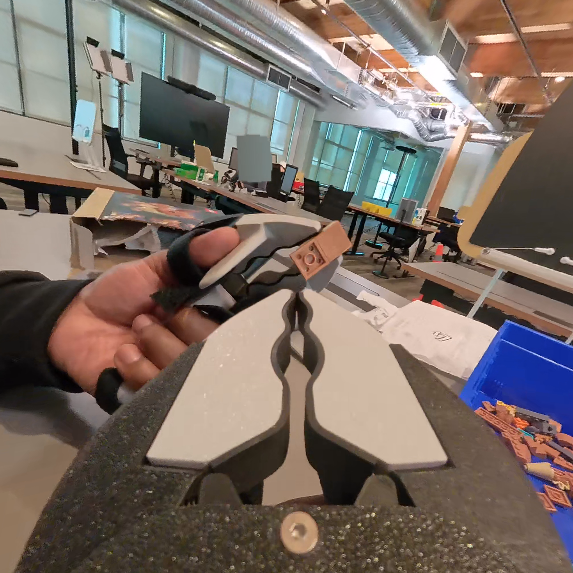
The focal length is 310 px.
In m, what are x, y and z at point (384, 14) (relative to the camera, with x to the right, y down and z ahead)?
(0.990, -2.665, 3.395)

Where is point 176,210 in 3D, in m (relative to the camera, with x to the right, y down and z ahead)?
(-0.224, -0.147, 0.669)

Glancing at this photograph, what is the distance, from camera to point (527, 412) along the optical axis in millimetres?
341

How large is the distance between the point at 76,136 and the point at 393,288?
343.8 cm

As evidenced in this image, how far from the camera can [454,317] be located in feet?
1.76

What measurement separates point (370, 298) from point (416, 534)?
534 mm

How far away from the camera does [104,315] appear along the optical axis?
0.21 metres

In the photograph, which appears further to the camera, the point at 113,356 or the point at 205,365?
the point at 113,356

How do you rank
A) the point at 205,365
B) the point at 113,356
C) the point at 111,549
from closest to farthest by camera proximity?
the point at 111,549 → the point at 205,365 → the point at 113,356

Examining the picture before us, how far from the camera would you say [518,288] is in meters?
1.97

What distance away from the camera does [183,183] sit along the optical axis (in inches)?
156.94

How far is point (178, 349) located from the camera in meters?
0.18

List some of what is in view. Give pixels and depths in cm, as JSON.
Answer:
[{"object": "white crumpled sheet", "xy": [434, 334], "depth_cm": 49.3}, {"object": "opened cardboard box", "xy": [126, 213], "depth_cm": 54.3}]

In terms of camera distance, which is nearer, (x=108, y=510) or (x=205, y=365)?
(x=108, y=510)

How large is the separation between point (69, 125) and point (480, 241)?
20.625ft

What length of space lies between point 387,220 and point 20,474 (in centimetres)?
482.4

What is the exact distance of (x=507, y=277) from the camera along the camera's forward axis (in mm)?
2979

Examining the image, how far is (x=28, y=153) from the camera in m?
2.13
